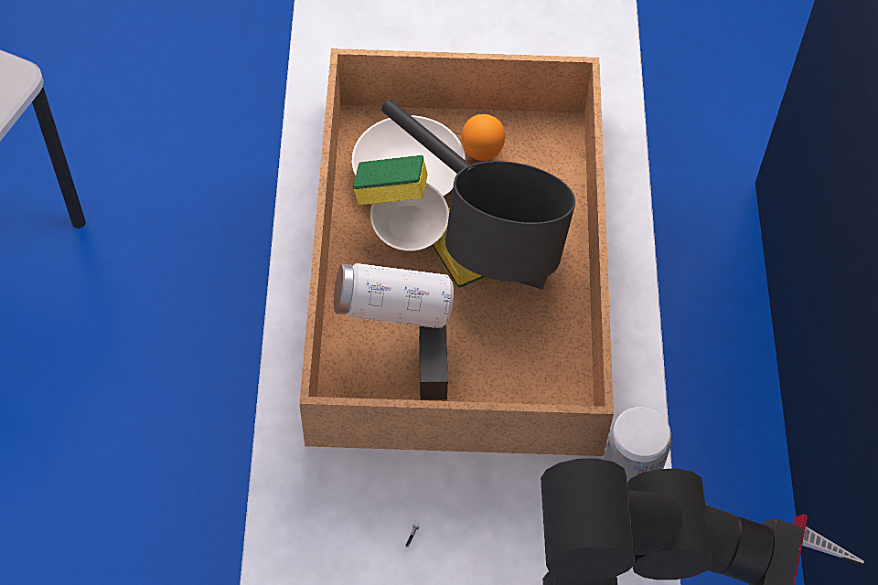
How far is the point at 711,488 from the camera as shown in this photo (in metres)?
2.761

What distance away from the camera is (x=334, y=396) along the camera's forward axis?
203.0 cm

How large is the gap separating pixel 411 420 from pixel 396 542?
0.518ft

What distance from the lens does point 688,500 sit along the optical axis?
5.325 feet

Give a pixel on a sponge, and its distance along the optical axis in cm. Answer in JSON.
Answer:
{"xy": [390, 180], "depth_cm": 207.6}

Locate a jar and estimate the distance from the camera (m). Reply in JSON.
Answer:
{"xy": [393, 295], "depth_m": 1.963}

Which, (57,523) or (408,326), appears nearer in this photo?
(408,326)

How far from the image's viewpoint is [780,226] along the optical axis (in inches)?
114.43

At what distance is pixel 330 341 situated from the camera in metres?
2.076

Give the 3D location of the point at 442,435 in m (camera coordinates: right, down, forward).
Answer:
(0.004, 0.188, 1.953)

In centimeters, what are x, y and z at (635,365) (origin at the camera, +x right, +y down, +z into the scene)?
(27.3, 10.1, 206.8)

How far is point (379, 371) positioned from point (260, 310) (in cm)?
94.4

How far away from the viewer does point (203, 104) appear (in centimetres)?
323.3

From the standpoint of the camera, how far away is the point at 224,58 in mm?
3305

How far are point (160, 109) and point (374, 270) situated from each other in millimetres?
1404

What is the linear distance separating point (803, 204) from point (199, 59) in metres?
1.376

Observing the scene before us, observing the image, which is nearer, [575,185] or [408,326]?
[408,326]

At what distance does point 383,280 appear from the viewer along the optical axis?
1964mm

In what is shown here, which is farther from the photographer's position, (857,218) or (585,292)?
(857,218)
